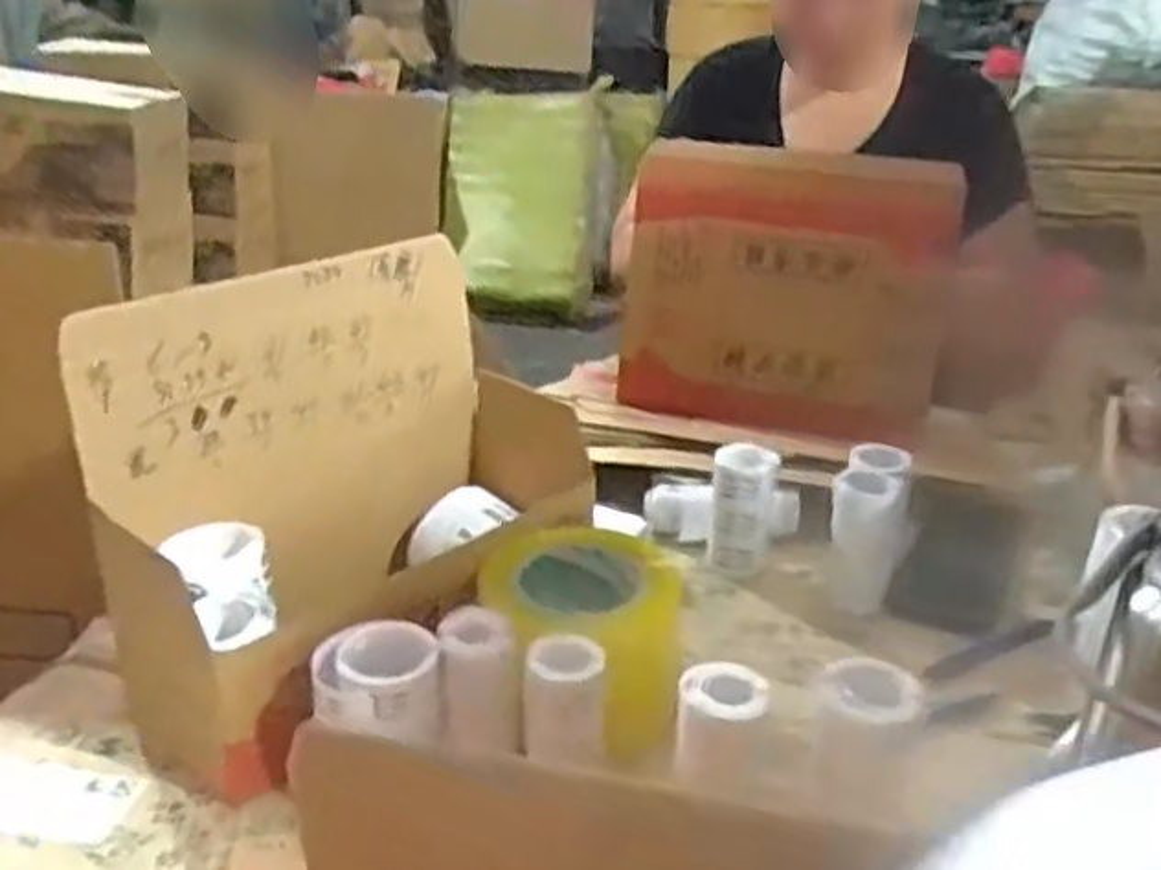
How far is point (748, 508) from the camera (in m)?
0.820
